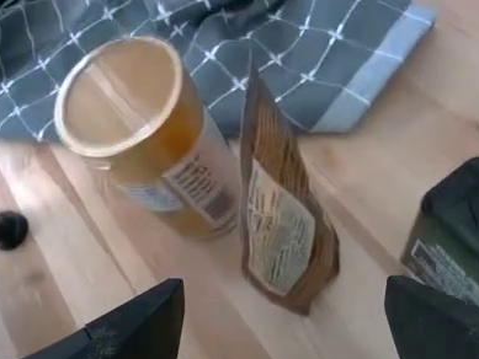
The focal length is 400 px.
| offset from gripper axis to the lid near (118, 96) | Left 7 centimeters; up 5 centimeters |
| the tan-lidded jar near (132, 118) depth along approach from the jaw tips | 7 centimeters |
| left-right and up-down from the gripper axis to the tan-lidded jar near (132, 118) | Left 6 centimeters; up 4 centimeters |
| jaw tips to the lid near (118, 96) forward along the gripper's axis | 8 centimeters |
